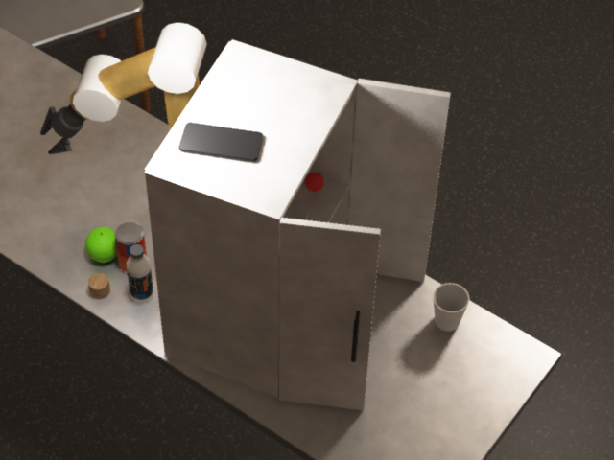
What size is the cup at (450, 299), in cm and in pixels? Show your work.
Actual size ≈ 10.6 cm
Opposite edges: (450, 283), (450, 330)
Size in pixels = 330 - 283 = 47 px
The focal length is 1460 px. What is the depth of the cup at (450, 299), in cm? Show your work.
Depth = focal length · actual size / size in pixels = 1460 · 10.6 / 47 = 329.3 cm
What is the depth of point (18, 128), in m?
3.67
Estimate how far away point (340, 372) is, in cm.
307.3
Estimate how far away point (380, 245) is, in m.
3.32
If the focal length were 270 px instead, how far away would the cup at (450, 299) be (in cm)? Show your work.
Depth = focal length · actual size / size in pixels = 270 · 10.6 / 47 = 60.9 cm
